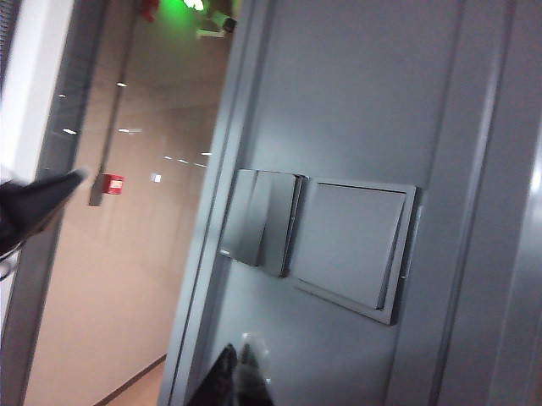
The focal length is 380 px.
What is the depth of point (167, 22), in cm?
187.8
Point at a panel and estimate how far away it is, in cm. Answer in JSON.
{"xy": [356, 94], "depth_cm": 30.4}
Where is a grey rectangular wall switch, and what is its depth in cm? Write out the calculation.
Location: (317, 242)
Edges: (338, 303), (362, 184)
Size in the image = √((362 − 338)² + (303 − 184)²) = 121 px
Real size ≈ 8.6 cm
Depth = focal length × real size ÷ size in the image = 380 × 8.6 ÷ 121 = 27.0 cm
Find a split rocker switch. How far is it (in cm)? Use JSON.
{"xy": [258, 215], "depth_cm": 34.8}
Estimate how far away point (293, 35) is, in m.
0.364
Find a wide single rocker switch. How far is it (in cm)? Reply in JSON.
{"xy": [351, 245], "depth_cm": 26.7}
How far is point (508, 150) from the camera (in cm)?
20.5
